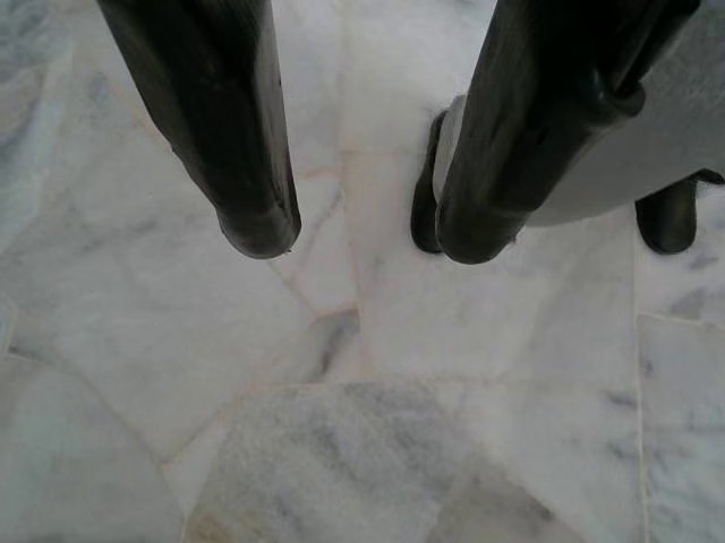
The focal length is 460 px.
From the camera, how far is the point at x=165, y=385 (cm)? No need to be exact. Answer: 63cm
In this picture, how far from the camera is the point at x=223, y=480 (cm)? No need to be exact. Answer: 63cm
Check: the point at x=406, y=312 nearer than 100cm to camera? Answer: yes
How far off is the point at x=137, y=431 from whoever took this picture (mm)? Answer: 629mm
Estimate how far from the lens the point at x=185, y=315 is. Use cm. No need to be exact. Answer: 63cm
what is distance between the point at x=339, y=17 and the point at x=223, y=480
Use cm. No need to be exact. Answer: 66cm
